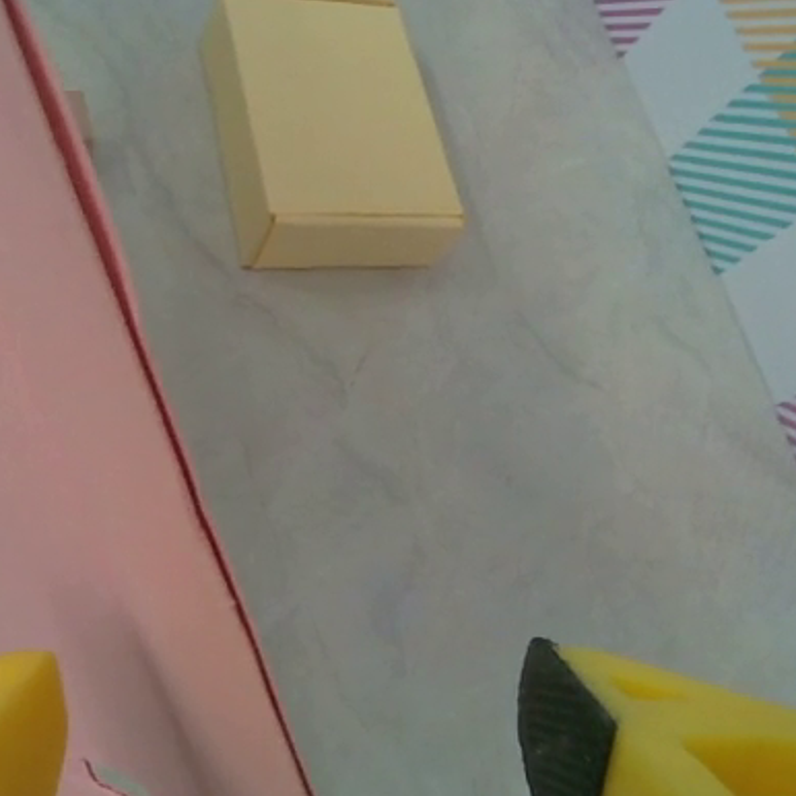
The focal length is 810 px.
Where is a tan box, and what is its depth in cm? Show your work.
Position in the image: (333, 159)
Edge pixels: (221, 144), (428, 105)
Span in the image = sqrt((428 - 221)^2 + (144 - 105)^2) = 211 px
True span ≈ 11.1 cm
Distance from the camera = focal length * true span / span in the image = 810 * 11.1 / 211 = 42.6 cm
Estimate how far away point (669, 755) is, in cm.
6.5
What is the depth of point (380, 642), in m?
0.35
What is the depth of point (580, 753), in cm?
7.8
